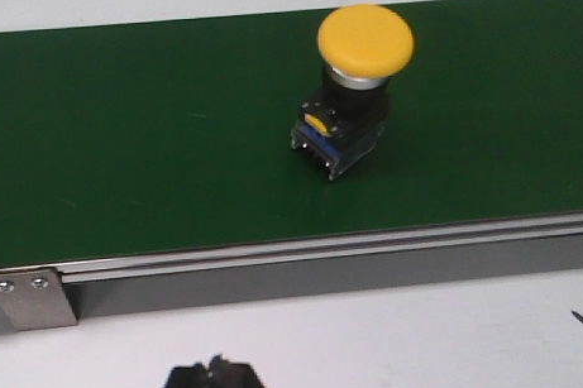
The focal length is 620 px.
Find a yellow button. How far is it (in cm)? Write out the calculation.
Position in the image: (364, 39)
Edges: (318, 41), (412, 41)
Size in the image = 412 - 318 = 94 px
Real size ≈ 3.9 cm
Depth = focal length * real size / size in the image = 620 * 3.9 / 94 = 25.7 cm
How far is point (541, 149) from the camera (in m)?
0.325
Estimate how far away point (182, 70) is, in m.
0.347
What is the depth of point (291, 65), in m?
0.350
